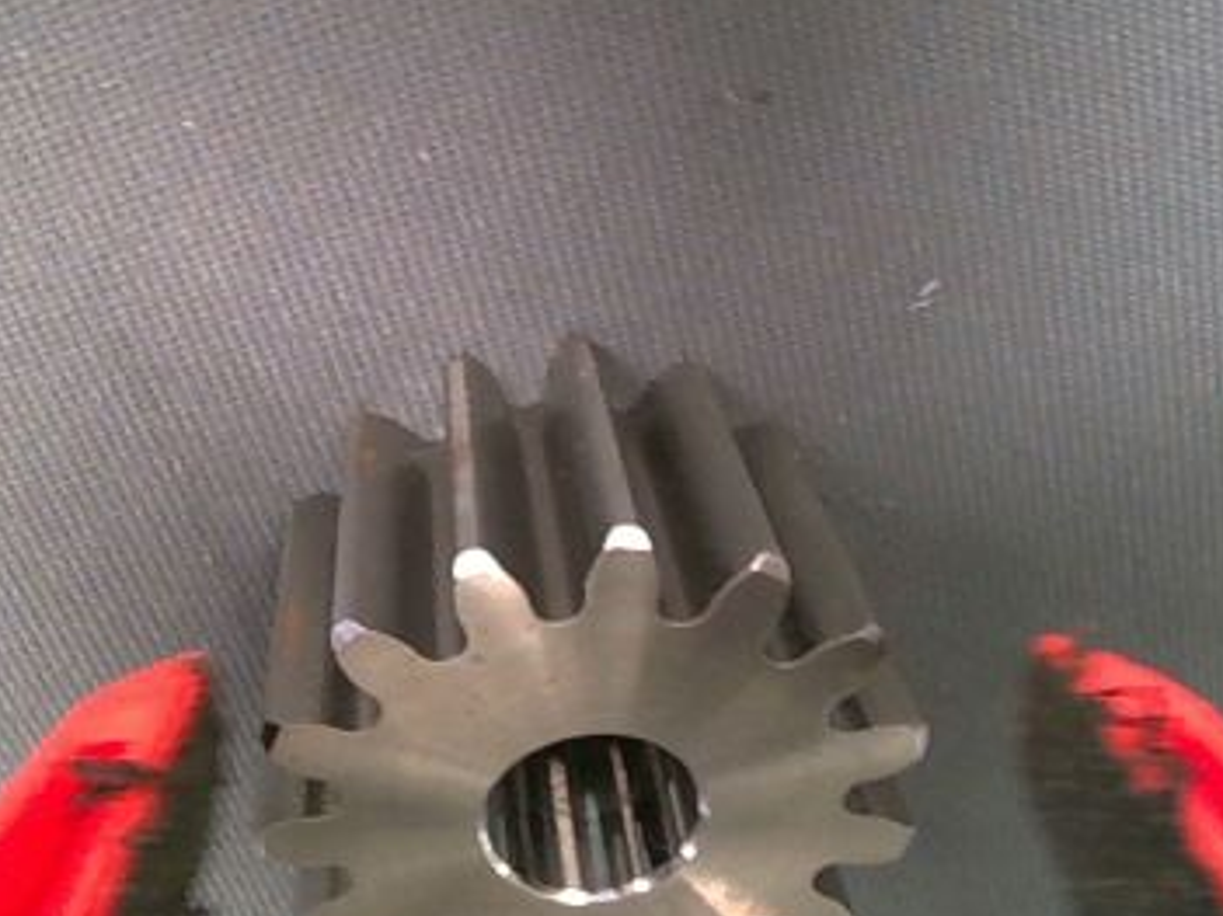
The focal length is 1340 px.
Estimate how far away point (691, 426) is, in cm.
9.7
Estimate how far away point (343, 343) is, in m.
0.11
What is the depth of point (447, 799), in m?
0.09
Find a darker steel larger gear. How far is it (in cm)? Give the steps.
Pixel: (590, 694)
Edge pixels: (266, 836), (853, 561)
Size in the image = √((853 − 266)² + (836 − 561)²) = 648 px
Real size ≈ 4.4 cm
Depth = focal length × real size ÷ size in the image = 1340 × 4.4 ÷ 648 = 9.1 cm
